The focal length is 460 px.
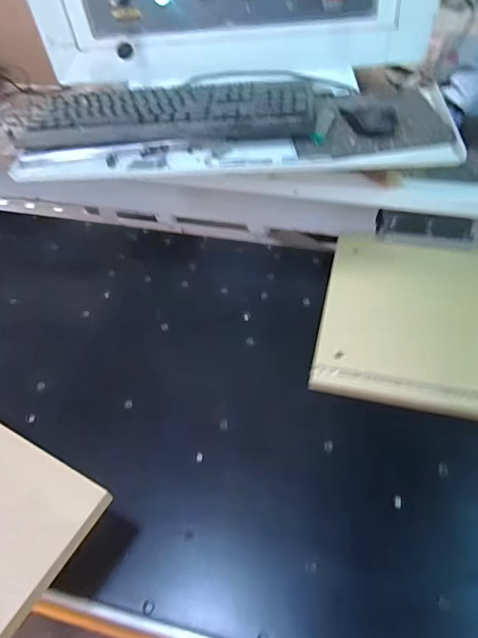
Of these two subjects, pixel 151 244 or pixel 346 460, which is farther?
pixel 151 244

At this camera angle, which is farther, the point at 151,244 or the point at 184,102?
the point at 151,244

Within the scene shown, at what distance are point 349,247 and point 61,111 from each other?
0.525 meters

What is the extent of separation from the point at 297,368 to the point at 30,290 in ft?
1.646

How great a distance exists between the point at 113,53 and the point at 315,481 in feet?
2.393

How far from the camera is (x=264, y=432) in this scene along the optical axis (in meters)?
0.625

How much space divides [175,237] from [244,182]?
19.7 centimetres

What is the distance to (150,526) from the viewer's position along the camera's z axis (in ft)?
1.864

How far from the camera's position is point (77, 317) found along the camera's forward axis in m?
0.780

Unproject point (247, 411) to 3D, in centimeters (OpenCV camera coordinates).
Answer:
(1.2, 12.6, 64.1)

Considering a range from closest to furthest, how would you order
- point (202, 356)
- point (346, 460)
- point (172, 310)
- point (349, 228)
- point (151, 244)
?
point (346, 460) < point (202, 356) < point (172, 310) < point (151, 244) < point (349, 228)

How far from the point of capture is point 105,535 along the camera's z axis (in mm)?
559

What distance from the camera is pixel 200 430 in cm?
63.1

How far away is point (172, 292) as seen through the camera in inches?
31.49

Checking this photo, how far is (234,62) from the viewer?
30.35 inches

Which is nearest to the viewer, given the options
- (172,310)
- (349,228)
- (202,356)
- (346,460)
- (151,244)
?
(346,460)

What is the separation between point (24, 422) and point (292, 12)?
28.52 inches

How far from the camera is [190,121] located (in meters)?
0.685

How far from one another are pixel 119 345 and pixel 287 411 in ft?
0.927

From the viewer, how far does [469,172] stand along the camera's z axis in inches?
28.87

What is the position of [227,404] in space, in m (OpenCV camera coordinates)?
(-0.015, 0.117, 0.647)

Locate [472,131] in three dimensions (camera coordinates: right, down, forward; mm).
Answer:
(374, -300, 721)

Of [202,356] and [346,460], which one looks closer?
[346,460]
